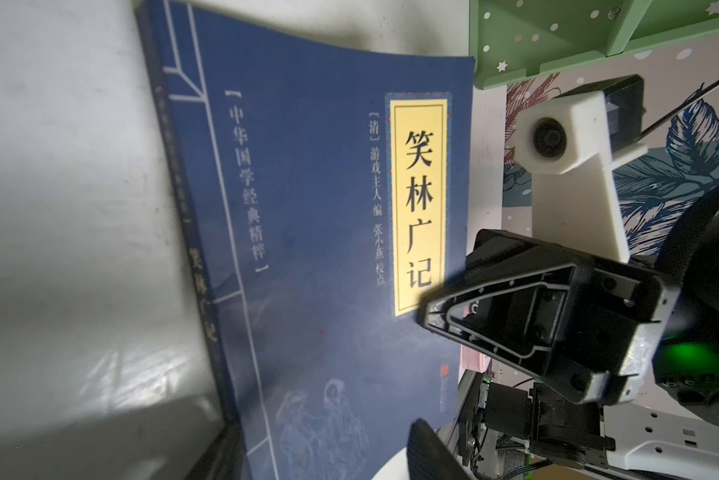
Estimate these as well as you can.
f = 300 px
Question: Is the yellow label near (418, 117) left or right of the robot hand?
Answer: Right.

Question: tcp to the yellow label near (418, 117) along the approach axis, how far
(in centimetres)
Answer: 8 cm.

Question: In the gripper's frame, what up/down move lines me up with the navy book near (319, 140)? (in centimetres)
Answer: Up 8 cm.

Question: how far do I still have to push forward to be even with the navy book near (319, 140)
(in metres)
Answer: 0.05 m.

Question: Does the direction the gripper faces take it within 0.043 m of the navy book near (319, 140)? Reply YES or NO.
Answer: NO.

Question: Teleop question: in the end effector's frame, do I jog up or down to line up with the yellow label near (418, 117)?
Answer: Up.

